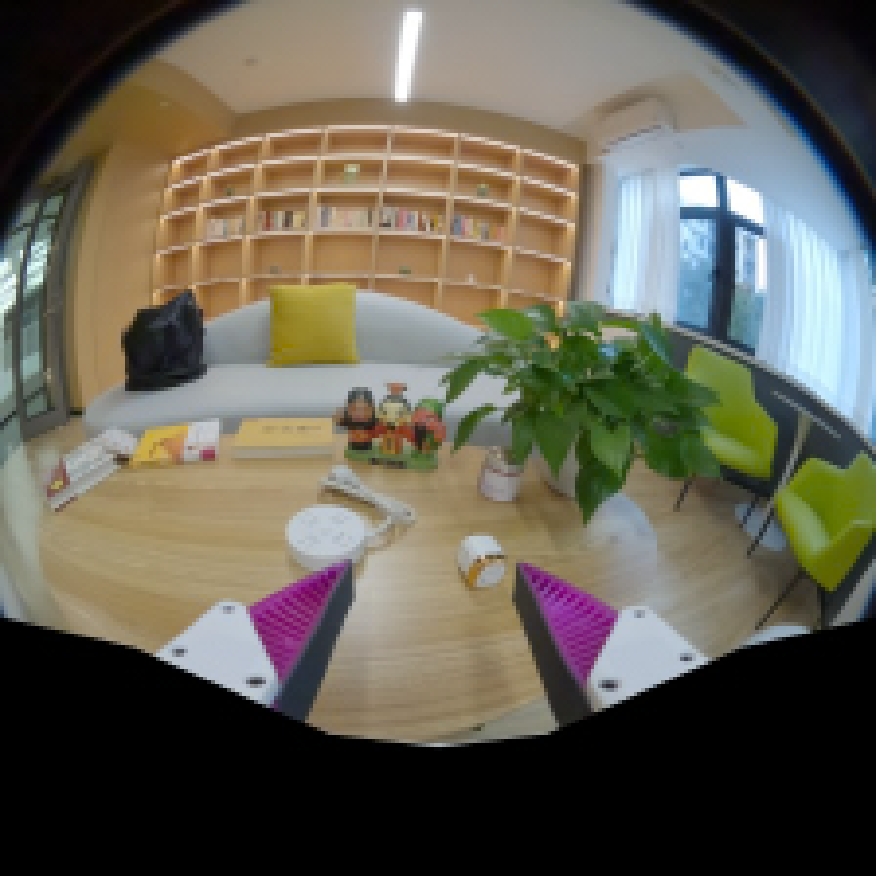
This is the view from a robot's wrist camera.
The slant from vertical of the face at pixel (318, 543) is 89 degrees.
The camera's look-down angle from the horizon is 25 degrees.
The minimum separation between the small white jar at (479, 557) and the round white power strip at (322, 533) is 11.2 centimeters.
